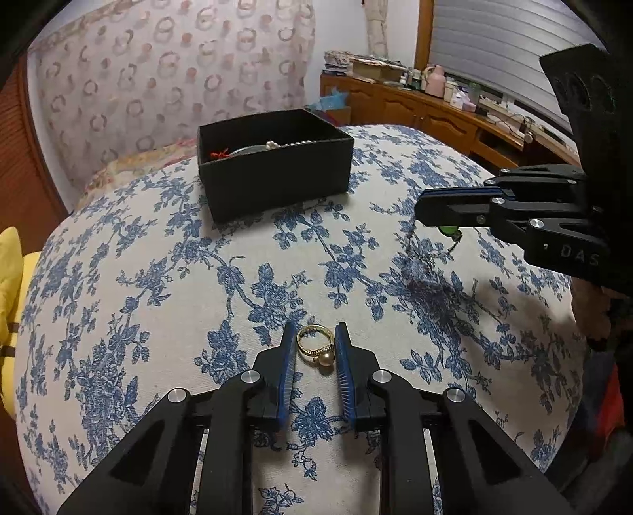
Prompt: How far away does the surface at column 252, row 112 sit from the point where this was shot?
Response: 170.9 cm.

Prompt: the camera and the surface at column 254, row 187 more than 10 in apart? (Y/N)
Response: N.

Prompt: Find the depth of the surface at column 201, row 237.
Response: 18.2 cm.

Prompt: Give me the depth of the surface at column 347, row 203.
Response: 21.7 cm.

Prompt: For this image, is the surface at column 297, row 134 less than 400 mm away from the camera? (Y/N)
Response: Y.

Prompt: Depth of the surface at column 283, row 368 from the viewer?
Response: 8.7 cm.

